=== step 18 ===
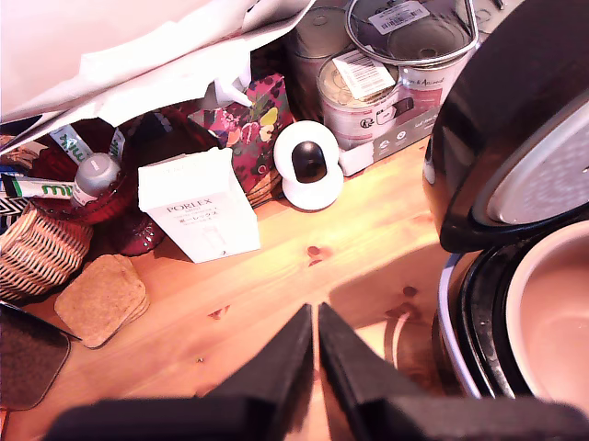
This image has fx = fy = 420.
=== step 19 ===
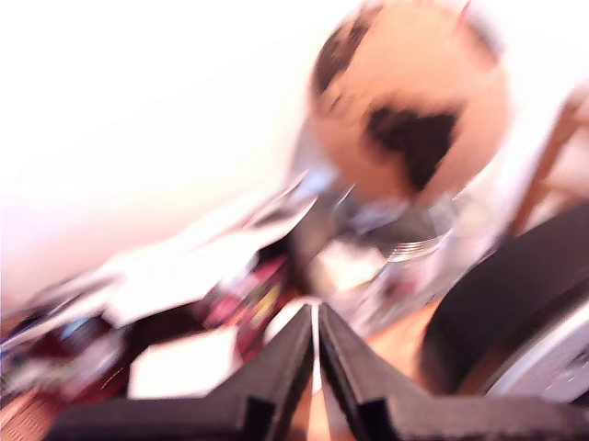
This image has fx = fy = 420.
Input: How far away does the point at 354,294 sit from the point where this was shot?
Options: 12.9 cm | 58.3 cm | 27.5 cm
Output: 58.3 cm
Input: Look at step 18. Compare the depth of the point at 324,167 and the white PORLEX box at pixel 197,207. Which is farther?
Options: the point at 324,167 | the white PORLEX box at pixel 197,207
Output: the point at 324,167
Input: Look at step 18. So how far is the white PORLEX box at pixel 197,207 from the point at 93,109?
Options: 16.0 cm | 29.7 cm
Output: 16.0 cm
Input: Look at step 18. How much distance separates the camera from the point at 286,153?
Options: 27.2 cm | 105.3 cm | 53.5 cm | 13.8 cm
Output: 53.5 cm
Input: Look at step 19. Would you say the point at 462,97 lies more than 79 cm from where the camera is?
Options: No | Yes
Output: No
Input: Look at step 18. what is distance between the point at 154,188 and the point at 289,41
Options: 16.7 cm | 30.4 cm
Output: 30.4 cm
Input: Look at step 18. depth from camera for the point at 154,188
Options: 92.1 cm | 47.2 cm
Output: 47.2 cm
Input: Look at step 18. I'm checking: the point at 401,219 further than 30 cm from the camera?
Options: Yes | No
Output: Yes
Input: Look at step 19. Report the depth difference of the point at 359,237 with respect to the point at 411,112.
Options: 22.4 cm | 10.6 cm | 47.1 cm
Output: 22.4 cm
